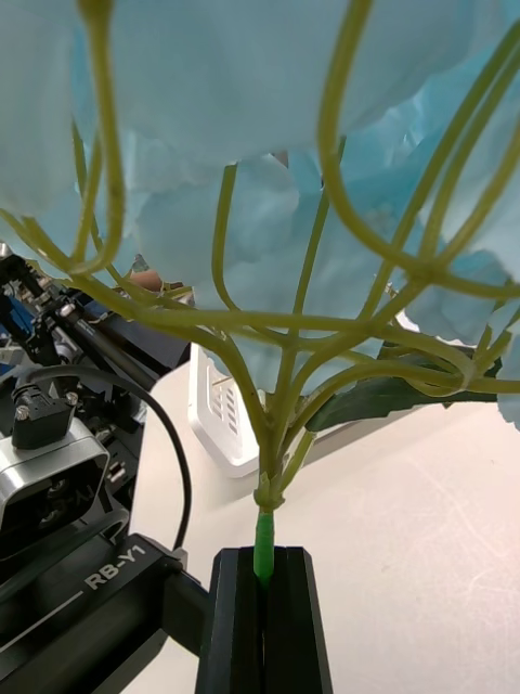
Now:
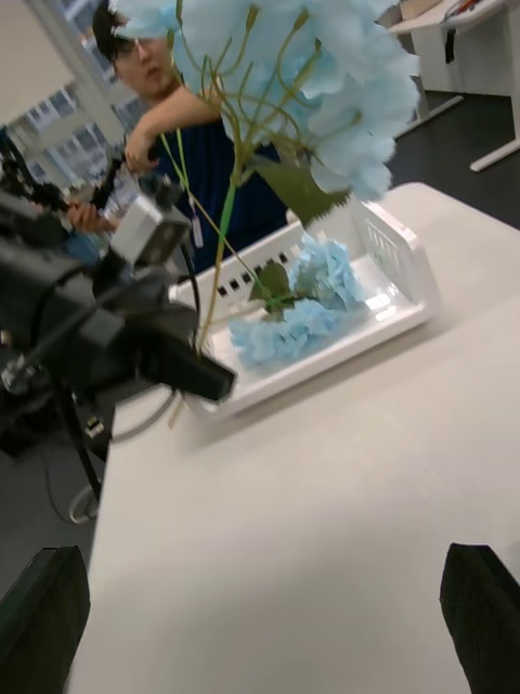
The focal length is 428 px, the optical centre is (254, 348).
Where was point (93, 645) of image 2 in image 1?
out of view
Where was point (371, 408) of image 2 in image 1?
[404, 460]
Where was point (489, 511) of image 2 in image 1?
out of view
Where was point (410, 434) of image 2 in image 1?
[448, 490]
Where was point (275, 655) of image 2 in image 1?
out of view
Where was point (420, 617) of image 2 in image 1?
out of view
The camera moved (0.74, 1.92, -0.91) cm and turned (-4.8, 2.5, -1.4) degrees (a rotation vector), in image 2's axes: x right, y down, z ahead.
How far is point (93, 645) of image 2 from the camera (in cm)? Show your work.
Same point in image 1: out of view, so can't triangulate
Estimated depth ≈ 46.2 cm
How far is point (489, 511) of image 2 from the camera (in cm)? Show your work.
Same point in image 1: out of view, so can't triangulate
Estimated depth ≈ 37.3 cm
